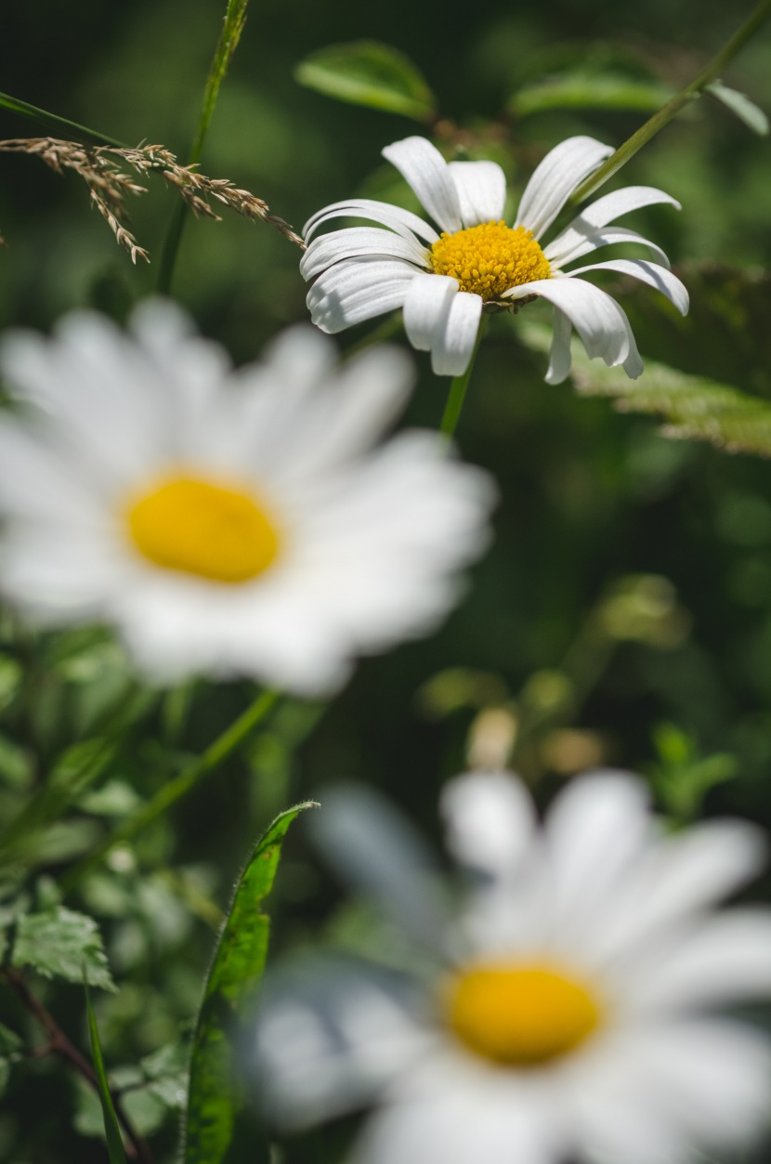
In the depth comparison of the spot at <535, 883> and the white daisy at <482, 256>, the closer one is the white daisy at <482, 256>.
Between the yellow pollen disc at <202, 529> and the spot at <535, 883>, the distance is seven centimetres.
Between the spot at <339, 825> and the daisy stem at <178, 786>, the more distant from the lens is the spot at <339, 825>.
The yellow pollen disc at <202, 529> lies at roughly eighteen centimetres from the camera.
